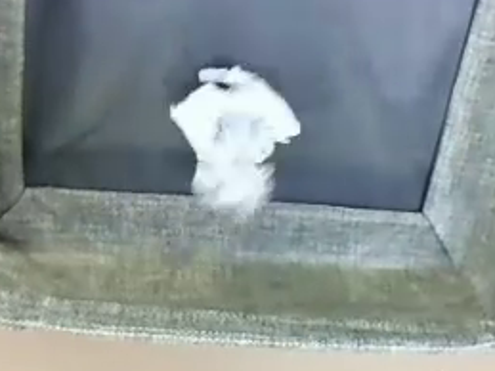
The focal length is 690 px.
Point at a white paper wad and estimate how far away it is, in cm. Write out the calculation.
Pixel: (236, 134)
Edge pixels: (199, 197), (255, 74)
Apparent size = √((255 - 199)² + (197 - 74)²) = 135 px
True size ≈ 6.4 cm
Distance = focal length × true size / apparent size = 690 × 6.4 / 135 = 32.7 cm
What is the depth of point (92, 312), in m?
0.297
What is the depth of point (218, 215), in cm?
34.8
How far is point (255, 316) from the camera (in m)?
0.315
